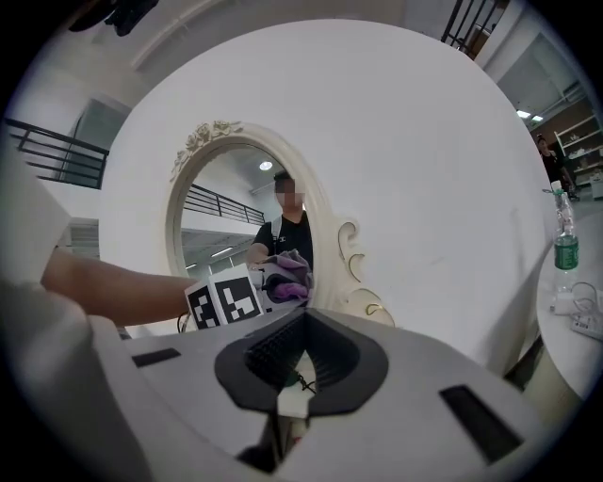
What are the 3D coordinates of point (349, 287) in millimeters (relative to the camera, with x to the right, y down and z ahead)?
(87, 93, 259)

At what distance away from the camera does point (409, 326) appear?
9.36 inches

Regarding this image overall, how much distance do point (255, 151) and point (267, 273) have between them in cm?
32.8

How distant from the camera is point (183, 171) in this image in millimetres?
352

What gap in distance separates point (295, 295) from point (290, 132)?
1.152ft

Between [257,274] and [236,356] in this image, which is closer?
[236,356]

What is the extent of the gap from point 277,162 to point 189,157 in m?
0.307

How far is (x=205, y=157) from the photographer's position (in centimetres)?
37.2

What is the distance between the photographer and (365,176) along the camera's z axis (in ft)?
0.841

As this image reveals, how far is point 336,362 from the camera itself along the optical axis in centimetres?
6.7

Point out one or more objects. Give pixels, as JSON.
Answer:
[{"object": "mirror", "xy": [227, 212]}]

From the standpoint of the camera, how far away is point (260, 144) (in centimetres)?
29.9

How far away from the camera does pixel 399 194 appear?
9.72 inches

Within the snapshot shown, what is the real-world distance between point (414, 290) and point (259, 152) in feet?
1.619

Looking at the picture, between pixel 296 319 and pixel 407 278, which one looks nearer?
pixel 296 319

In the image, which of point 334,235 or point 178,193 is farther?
point 178,193

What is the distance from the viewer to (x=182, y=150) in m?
0.330

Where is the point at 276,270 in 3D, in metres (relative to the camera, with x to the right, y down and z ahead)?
(-0.051, 0.058, 0.257)
